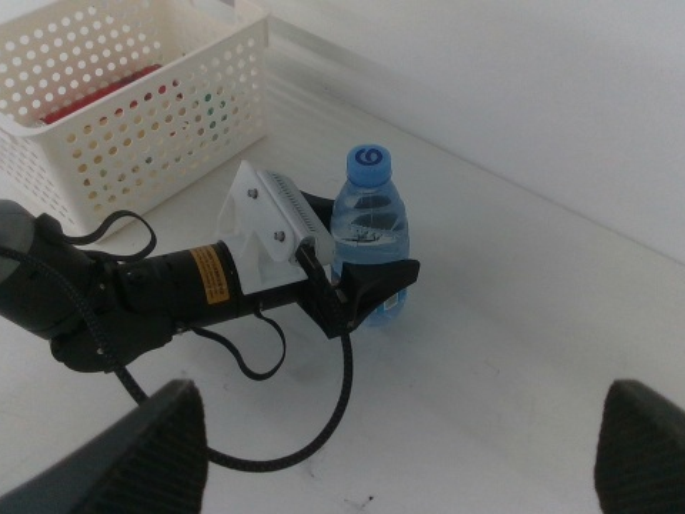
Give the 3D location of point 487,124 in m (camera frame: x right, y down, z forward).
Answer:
(0.151, -0.137, 0.667)

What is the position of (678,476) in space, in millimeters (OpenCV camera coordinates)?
(47, 31, 89)

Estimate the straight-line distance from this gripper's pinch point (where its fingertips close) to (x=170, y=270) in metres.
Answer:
0.328

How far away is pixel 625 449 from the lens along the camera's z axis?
10.5 centimetres

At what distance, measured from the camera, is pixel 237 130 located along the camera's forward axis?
70.1 centimetres

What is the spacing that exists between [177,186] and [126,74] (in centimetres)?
16.9

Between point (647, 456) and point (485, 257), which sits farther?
point (485, 257)

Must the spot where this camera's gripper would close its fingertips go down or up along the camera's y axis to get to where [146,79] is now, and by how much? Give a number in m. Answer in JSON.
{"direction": "up", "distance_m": 0.182}

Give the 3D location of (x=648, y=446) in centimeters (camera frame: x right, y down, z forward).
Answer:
(4.7, 2.9, 9.7)

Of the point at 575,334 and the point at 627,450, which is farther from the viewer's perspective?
the point at 575,334

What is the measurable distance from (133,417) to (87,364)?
33.6cm

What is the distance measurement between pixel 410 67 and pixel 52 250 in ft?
1.474

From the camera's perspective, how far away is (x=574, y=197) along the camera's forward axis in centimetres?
64.5

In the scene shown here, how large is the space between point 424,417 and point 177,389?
426mm

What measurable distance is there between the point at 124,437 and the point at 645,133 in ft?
1.834

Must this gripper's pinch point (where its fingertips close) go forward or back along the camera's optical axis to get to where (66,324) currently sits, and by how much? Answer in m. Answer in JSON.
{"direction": "forward", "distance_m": 0.266}

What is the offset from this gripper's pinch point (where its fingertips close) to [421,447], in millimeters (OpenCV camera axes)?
(50, 115, 378)

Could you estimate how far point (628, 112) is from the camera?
550 mm

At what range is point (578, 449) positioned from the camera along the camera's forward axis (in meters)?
0.493

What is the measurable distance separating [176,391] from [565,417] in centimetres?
46.4

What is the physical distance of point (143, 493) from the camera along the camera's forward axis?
0.301ft

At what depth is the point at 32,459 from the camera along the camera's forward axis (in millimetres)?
494

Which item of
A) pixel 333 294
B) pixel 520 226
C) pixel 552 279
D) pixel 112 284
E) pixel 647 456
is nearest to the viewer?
pixel 647 456

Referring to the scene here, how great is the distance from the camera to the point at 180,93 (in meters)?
0.601

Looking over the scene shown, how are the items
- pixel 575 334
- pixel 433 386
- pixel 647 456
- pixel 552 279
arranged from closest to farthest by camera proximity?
pixel 647 456 < pixel 433 386 < pixel 575 334 < pixel 552 279

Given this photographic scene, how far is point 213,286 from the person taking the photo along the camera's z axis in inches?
16.96

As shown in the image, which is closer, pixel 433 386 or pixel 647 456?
pixel 647 456
